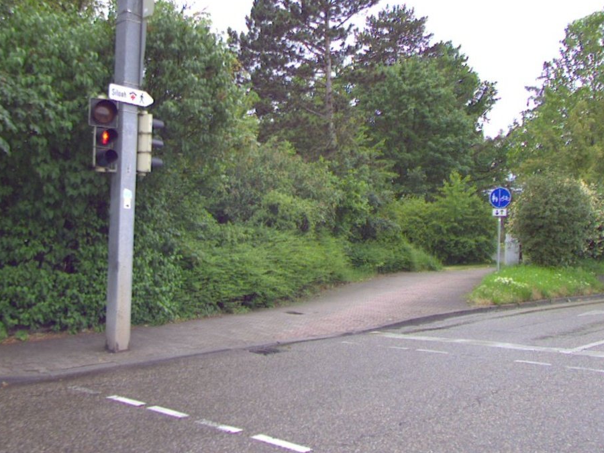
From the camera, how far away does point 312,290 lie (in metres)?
19.9

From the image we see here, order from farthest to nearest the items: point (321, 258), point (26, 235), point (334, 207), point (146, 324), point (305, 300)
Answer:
1. point (334, 207)
2. point (321, 258)
3. point (305, 300)
4. point (146, 324)
5. point (26, 235)

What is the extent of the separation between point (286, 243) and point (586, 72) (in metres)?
21.5

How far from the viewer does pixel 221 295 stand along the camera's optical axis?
13.4 metres

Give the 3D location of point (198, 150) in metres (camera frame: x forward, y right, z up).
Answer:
(10.44, -1.64, 1.16)

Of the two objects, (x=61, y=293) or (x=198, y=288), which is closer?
(x=61, y=293)

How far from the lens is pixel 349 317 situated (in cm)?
1328

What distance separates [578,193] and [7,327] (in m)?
19.3

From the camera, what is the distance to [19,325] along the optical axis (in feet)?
31.1

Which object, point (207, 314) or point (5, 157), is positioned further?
point (207, 314)

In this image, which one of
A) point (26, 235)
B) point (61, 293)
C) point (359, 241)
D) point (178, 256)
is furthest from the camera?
point (359, 241)

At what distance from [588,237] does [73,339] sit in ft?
66.5

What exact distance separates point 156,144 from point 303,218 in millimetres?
8143

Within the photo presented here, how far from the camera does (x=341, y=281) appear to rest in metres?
23.2

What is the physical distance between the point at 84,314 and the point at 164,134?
10.4 feet

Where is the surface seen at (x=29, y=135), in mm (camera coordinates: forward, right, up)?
(8523, -3640, 1186)

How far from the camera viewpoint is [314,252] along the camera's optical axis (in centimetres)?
1871

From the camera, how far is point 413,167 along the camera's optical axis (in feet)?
181

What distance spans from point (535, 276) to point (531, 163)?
343 inches

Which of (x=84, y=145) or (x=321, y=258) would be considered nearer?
(x=84, y=145)

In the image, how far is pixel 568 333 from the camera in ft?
39.9

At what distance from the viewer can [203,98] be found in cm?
1047

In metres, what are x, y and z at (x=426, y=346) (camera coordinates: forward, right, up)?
(10.16, 1.79, -1.70)
